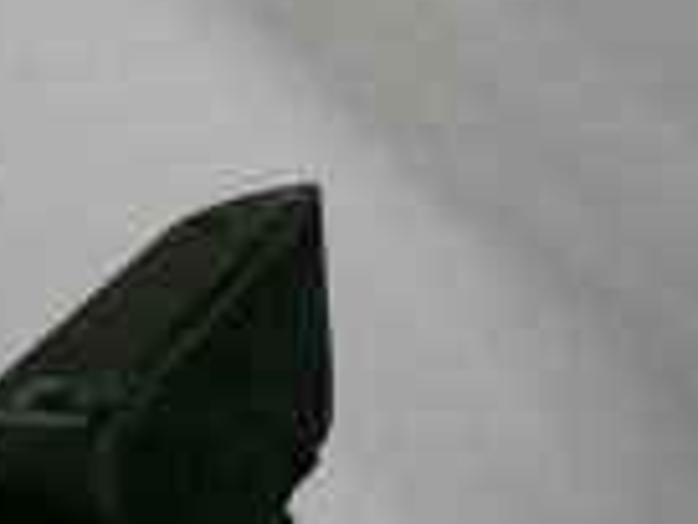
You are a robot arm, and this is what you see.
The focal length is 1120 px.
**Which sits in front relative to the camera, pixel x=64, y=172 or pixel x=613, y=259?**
pixel x=613, y=259

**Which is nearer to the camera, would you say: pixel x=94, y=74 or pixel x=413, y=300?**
pixel x=413, y=300

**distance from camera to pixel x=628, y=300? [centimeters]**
18.8

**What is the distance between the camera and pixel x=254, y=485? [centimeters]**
8.8

